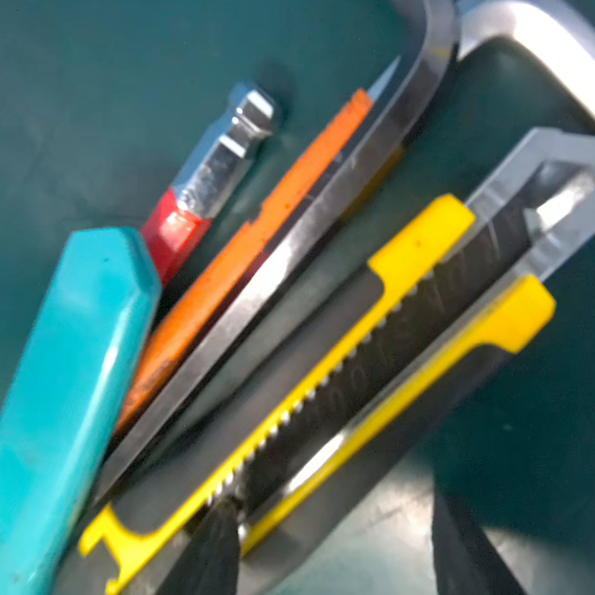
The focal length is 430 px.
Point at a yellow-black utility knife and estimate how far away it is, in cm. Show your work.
Position in the image: (374, 347)
Opposite edges: (312, 317), (420, 436)
Apparent span = √((420 - 312)² + (436 - 317)²) = 161 px
Actual span ≈ 2.8 cm
Depth = focal length · actual span / apparent span = 430 · 2.8 / 161 = 7.5 cm
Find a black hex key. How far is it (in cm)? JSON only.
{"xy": [429, 8], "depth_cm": 7.4}
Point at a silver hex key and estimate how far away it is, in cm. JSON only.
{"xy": [575, 67], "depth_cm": 7.2}
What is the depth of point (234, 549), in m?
0.085
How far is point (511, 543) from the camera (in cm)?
9.3
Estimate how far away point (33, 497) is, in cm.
9.5
